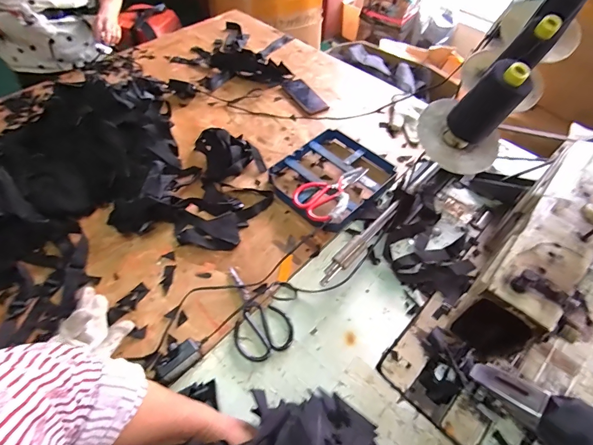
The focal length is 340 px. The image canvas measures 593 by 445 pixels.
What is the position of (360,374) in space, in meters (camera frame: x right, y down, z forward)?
(0.108, 0.258, 0.584)

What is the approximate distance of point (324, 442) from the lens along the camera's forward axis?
39.0 cm

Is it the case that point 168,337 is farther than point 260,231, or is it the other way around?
point 260,231

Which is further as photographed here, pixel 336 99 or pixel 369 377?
pixel 336 99

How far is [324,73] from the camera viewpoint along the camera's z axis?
1.136 meters

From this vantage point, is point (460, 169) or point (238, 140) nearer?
point (460, 169)

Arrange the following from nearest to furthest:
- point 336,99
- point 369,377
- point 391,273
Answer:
1. point 369,377
2. point 391,273
3. point 336,99

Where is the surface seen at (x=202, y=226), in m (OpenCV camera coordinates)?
(-0.202, 0.009, 0.740)

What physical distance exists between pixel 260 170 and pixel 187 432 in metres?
0.587

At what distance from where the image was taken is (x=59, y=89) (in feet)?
2.597

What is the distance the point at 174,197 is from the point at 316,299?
367mm

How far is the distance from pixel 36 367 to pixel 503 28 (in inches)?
32.45

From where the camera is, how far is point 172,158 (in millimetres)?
797

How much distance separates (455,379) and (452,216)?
1.170ft

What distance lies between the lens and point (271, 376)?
573mm

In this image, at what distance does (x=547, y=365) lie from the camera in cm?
59.9

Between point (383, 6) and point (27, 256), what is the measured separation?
2568mm

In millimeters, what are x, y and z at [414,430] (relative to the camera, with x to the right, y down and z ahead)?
(184, 324, 536)

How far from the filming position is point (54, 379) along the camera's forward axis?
11.91 inches

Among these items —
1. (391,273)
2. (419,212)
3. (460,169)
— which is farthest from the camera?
(419,212)

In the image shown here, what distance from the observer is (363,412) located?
1.790 feet

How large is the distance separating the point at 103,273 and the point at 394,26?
242.1cm

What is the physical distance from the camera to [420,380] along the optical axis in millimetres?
582
